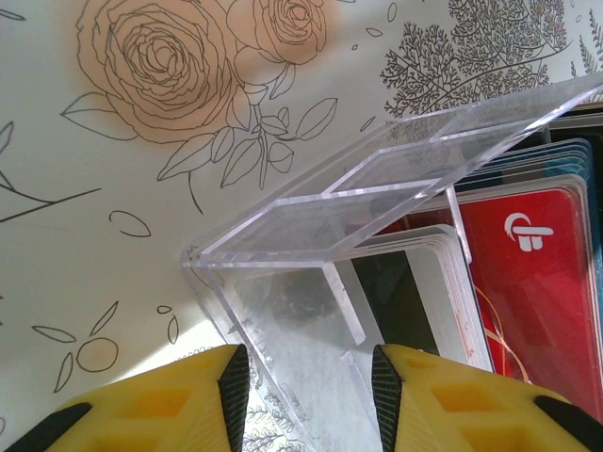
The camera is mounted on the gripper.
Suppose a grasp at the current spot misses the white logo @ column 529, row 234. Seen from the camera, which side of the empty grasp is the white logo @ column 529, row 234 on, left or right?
Right.
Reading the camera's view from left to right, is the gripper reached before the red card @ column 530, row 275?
Yes.
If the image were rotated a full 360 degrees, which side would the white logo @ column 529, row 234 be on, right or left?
Right.
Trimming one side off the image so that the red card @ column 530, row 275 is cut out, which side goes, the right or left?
Right.
